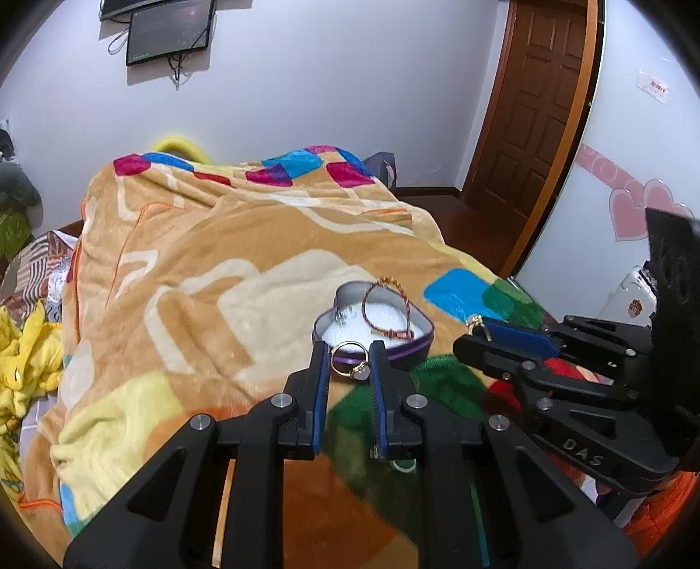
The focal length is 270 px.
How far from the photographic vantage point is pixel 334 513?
11.2 cm

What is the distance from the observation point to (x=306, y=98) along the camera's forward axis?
1.12m

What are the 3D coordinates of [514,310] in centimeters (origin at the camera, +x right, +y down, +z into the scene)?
(21.0, 3.5, 29.8)

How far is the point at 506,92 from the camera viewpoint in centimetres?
131.5

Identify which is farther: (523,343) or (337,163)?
(337,163)

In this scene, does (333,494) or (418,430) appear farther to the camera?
(333,494)

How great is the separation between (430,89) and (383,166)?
69.5 centimetres

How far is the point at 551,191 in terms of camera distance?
83.1cm

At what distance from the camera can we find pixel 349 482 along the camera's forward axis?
0.444 feet

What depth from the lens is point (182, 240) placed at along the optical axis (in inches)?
11.52

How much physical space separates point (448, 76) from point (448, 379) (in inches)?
75.07

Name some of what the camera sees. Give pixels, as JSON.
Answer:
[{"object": "small pale stone", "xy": [361, 372]}]

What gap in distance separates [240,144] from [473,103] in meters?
1.67

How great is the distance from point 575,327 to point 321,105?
57.19 inches

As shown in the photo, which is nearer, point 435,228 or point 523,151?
point 435,228

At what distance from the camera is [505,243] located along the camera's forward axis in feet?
5.53

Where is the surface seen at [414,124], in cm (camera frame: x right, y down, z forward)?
(41.5, -102.5, 150.6)

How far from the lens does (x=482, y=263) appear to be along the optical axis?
1.45 m
